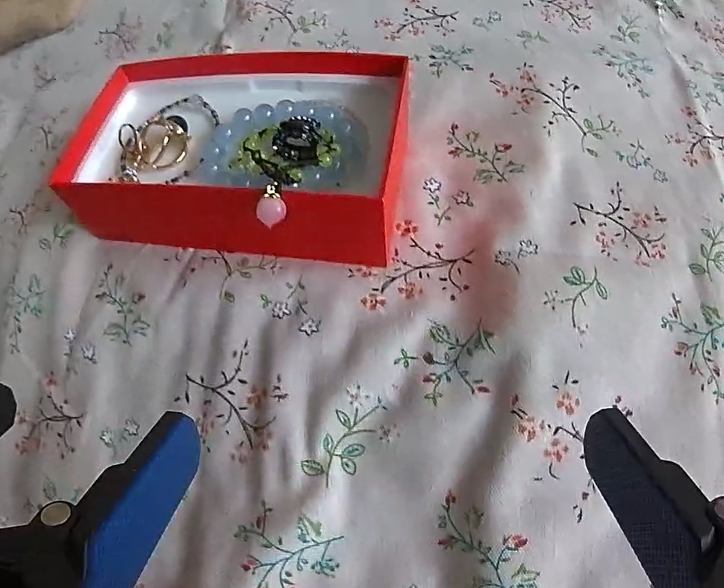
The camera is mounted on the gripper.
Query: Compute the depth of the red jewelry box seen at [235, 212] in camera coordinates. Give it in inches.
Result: Depth: 7.8 inches.
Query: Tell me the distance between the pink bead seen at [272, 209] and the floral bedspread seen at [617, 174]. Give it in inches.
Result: About 7.4 inches, straight-line.
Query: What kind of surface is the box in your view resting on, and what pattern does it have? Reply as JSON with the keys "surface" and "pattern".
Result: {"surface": "fabric", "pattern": "floral"}
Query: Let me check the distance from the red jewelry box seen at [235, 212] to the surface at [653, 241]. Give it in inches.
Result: Looks like 8.2 inches.
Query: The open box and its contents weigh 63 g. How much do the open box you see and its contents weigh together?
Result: The open box and its contents weigh 63 g together.
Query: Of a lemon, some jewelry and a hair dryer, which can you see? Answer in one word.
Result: Jewelry
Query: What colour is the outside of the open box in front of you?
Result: The outside of the box is red.
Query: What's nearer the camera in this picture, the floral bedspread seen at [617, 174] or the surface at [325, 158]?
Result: The surface at [325, 158].
